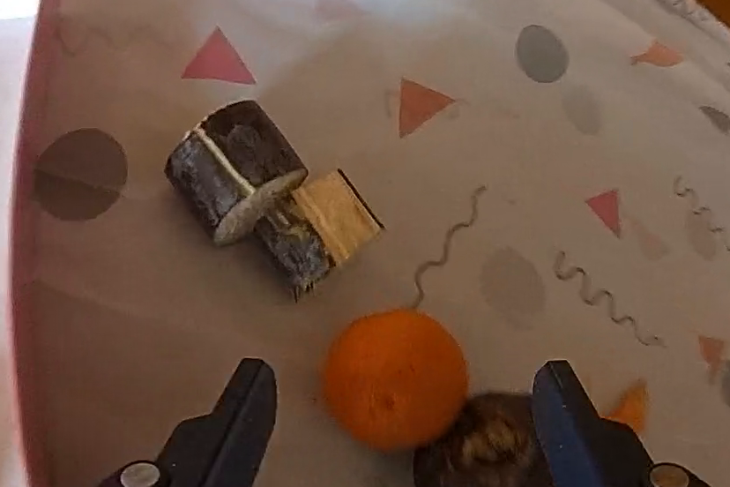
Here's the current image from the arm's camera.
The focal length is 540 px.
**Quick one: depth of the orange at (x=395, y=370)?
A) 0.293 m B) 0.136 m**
B) 0.136 m

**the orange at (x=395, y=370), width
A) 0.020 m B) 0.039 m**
B) 0.039 m

